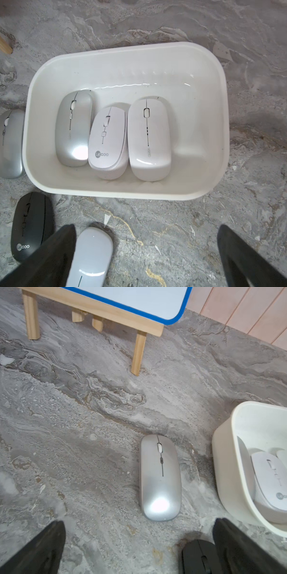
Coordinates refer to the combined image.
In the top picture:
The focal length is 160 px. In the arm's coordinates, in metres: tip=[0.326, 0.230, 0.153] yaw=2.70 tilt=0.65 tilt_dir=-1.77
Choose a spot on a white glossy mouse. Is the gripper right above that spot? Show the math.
White glossy mouse: at (149, 139)
Spot straight below the gripper: (164, 195)
Offset right in the image: about -0.016 m
Offset up in the image: about 0.072 m
Image right, in the arm's axes = (cos(yaw), sin(yaw)) = (cos(2.70), sin(2.70)) = (-0.904, 0.427)
Image up, in the arm's axes = (-sin(yaw), cos(yaw)) = (-0.427, -0.904)
Move = offset right * image right + offset up * image up = -0.016 * (-0.904, 0.427) + 0.072 * (-0.427, -0.904) = (-0.016, -0.072) m
New position = tip + move = (0.326, 0.230) + (-0.016, -0.072) = (0.310, 0.158) m
Length of the move = sqrt((-0.016)^2 + (-0.072)^2) = 0.074 m
Lined up (within 0.02 m)? 0.074 >= 0.02, so no
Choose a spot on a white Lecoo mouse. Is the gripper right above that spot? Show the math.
White Lecoo mouse: at (107, 143)
Spot straight below the gripper: (164, 195)
Offset right in the image: about -0.075 m
Offset up in the image: about 0.069 m
Image right, in the arm's axes = (cos(yaw), sin(yaw)) = (cos(2.70), sin(2.70)) = (-0.904, 0.427)
Image up, in the arm's axes = (-sin(yaw), cos(yaw)) = (-0.427, -0.904)
Move = offset right * image right + offset up * image up = -0.075 * (-0.904, 0.427) + 0.069 * (-0.427, -0.904) = (0.038, -0.094) m
New position = tip + move = (0.326, 0.230) + (0.038, -0.094) = (0.364, 0.136) m
Length of the move = sqrt(0.038^2 + (-0.094)^2) = 0.101 m
Lined up (within 0.02 m)? 0.101 >= 0.02, so no
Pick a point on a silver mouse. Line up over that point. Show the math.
Silver mouse: at (73, 128)
Spot straight below the gripper: (164, 195)
Offset right in the image: about -0.134 m
Offset up in the image: about 0.092 m
Image right, in the arm's axes = (cos(yaw), sin(yaw)) = (cos(2.70), sin(2.70)) = (-0.904, 0.427)
Image up, in the arm's axes = (-sin(yaw), cos(yaw)) = (-0.427, -0.904)
Move = offset right * image right + offset up * image up = -0.134 * (-0.904, 0.427) + 0.092 * (-0.427, -0.904) = (0.082, -0.140) m
New position = tip + move = (0.326, 0.230) + (0.082, -0.140) = (0.408, 0.090) m
Length of the move = sqrt(0.082^2 + (-0.140)^2) = 0.162 m
Lined up to begin with (within 0.02 m)? 0.162 >= 0.02, so no
